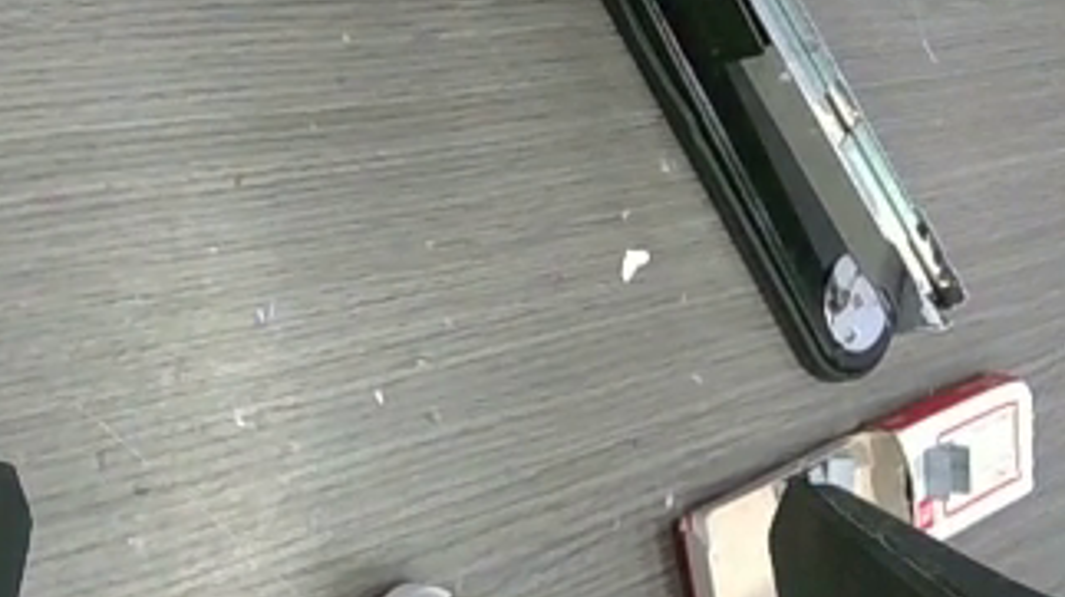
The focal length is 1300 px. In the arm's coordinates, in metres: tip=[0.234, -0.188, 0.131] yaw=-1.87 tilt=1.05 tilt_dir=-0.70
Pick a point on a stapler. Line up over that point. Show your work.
Stapler: at (773, 146)
Where the gripper would land: (47, 452)
Error right in the picture ≈ 0.169 m
Error up in the picture ≈ 0.075 m
Picture right, in the arm's axes = (cos(yaw), sin(yaw)) = (cos(-1.87), sin(-1.87)) = (-0.295, -0.956)
Picture up, in the arm's axes = (-sin(yaw), cos(yaw)) = (0.956, -0.295)
Move = error right · picture right + error up · picture up = 0.169 · (-0.295, -0.956) + 0.075 · (0.956, -0.295) = (0.022, -0.184) m
Goal = tip + move = (0.234, -0.188) + (0.022, -0.184) = (0.256, -0.372) m
Length of the move = √(0.022² + (-0.184)²) = 0.185 m
Lined up before moving (within 0.02 m)? 0.185 ≥ 0.02, so no
